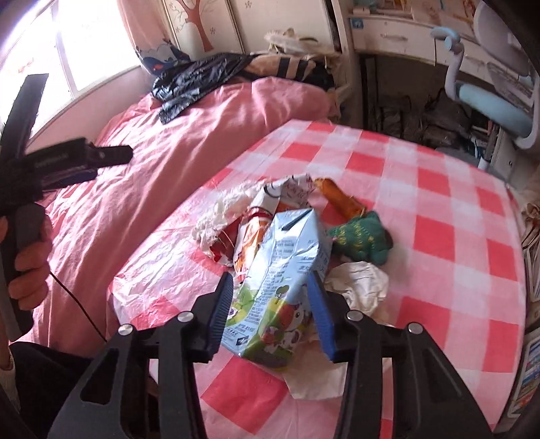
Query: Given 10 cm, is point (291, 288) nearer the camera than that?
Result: No
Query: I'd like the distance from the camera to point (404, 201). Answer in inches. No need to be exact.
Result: About 9 in
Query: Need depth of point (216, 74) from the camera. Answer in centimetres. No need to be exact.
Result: About 58 cm
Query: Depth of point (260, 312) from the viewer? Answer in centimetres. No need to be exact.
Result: About 12 cm
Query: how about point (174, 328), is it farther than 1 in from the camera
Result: Yes
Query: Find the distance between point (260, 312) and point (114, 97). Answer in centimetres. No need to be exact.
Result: About 159 cm
